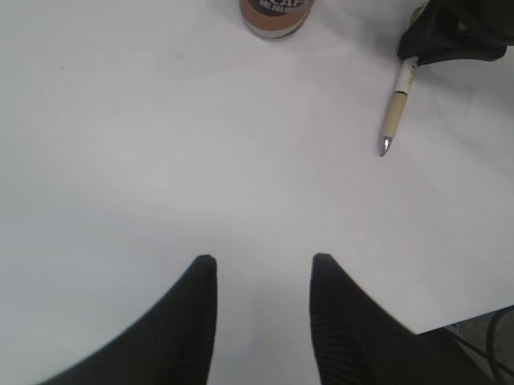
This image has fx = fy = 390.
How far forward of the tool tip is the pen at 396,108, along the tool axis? Close to 22.3 centimeters.
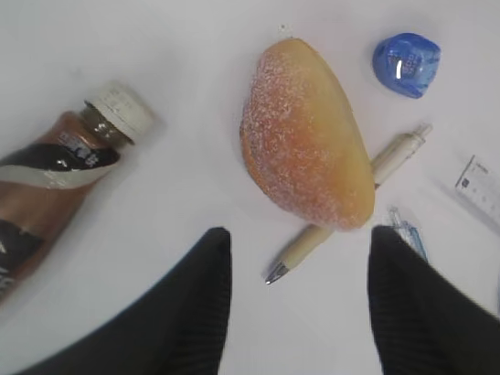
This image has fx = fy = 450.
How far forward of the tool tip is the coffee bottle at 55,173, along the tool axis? Close to 8.8 centimeters.
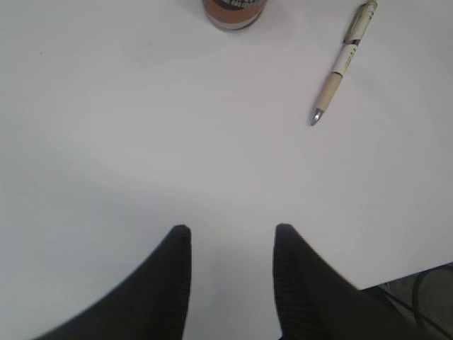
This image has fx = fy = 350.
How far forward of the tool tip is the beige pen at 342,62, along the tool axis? Close to 24.5 centimeters.
